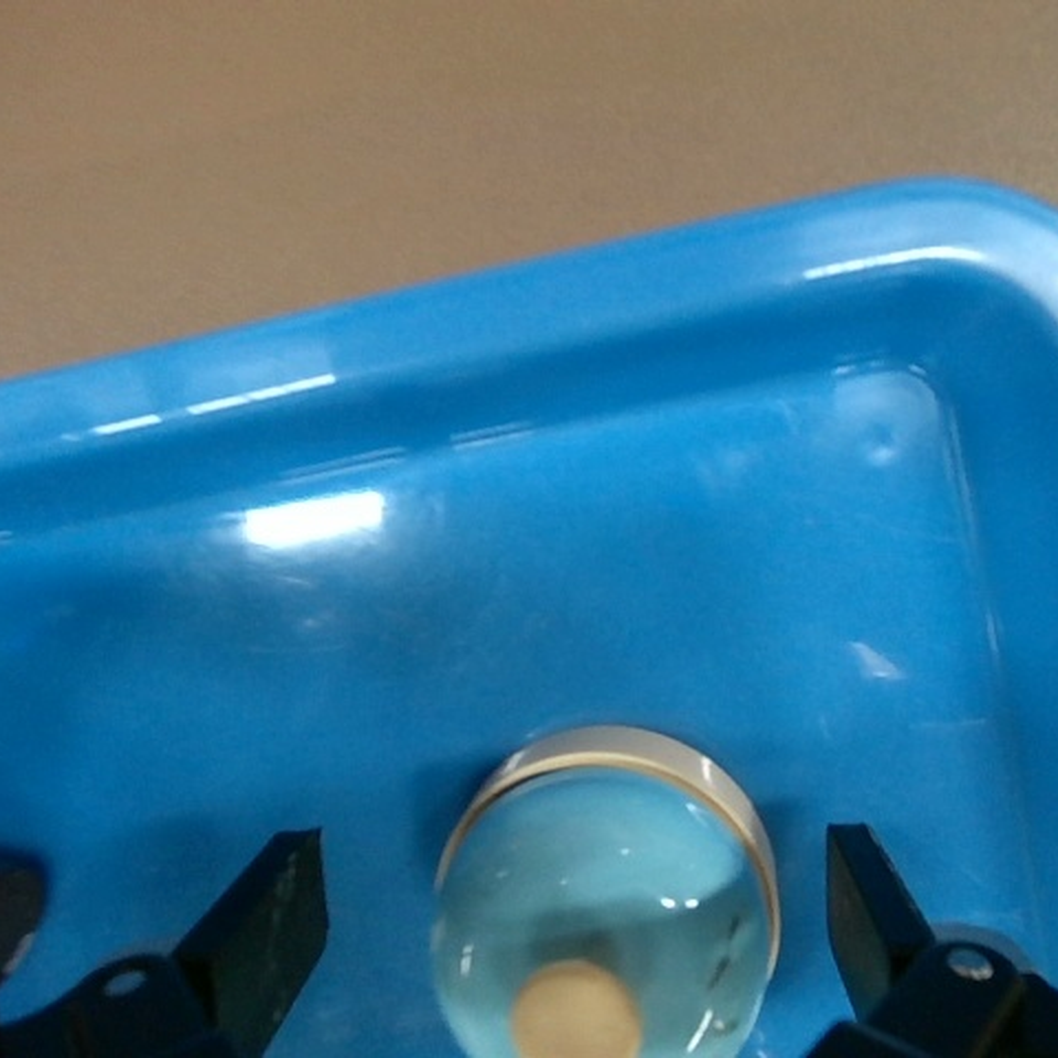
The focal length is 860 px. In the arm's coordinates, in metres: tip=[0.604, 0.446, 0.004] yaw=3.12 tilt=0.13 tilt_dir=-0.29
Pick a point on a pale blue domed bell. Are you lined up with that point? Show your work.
Pale blue domed bell: at (605, 904)
Spot straight below the gripper: (574, 842)
Offset right in the picture ~ 0.011 m
Offset up in the picture ~ 0.003 m
Picture right, in the arm's axes = (cos(yaw), sin(yaw)) = (cos(3.12), sin(3.12)) = (-1.000, 0.022)
Picture up, in the arm's axes = (-sin(yaw), cos(yaw)) = (-0.022, -1.000)
Move = offset right * picture right + offset up * picture up = 0.011 * (-1.000, 0.022) + 0.003 * (-0.022, -1.000) = (-0.011, -0.003) m
New position = tip + move = (0.604, 0.446) + (-0.011, -0.003) = (0.593, 0.443) m
Distance to move = sqrt((-0.011)**2 + (-0.003)**2) = 0.011 m
Lined up (within 0.02 m)? 0.011 < 0.02, so yes
